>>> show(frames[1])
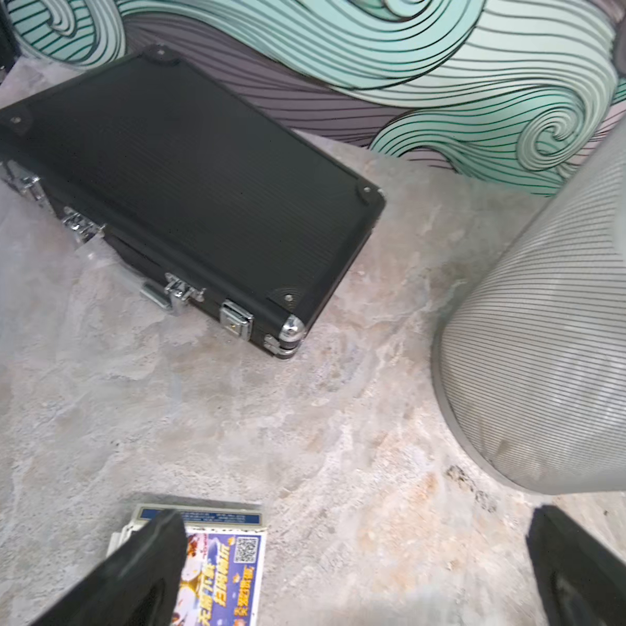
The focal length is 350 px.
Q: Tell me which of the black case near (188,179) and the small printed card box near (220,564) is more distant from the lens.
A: The black case
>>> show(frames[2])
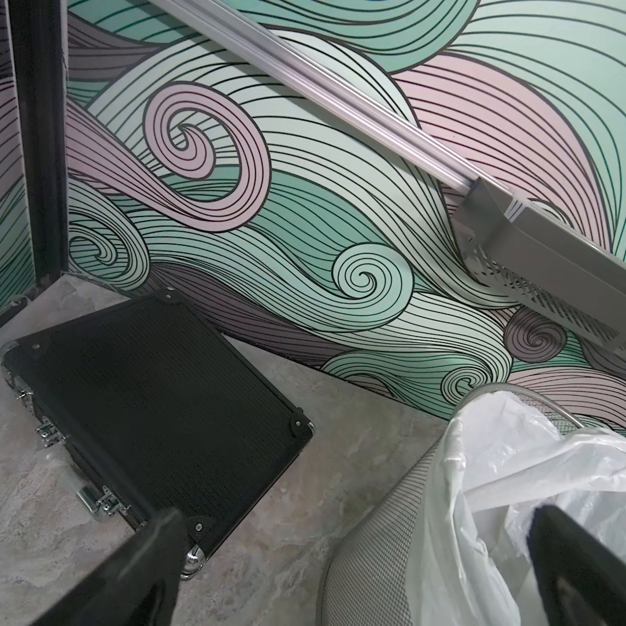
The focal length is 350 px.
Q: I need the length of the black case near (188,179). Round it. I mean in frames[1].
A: 12 inches
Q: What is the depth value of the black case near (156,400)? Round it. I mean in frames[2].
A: 16 inches
